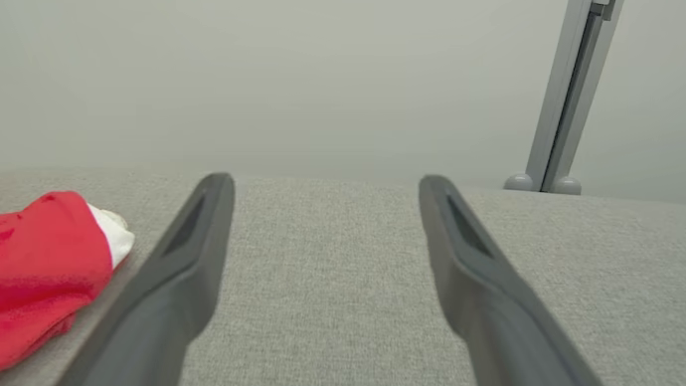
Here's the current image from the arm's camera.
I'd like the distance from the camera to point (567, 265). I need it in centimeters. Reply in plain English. Along the camera's viewing axis, point (567, 265) is 32.2 centimeters out.
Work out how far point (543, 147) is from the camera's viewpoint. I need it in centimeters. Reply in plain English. From where the picture was taken, point (543, 147) is about 69.4 centimeters away.
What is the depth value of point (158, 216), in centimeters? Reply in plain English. Seen from the camera, point (158, 216) lies at a depth of 35.8 centimeters.
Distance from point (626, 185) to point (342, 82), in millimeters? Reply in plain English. The 3D distance between point (342, 82) and point (626, 185) comes to 448 millimeters.
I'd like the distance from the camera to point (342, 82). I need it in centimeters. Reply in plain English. Relative to the camera, point (342, 82) sits at a depth of 65.8 centimeters.
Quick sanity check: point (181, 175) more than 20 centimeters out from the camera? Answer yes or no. Yes.
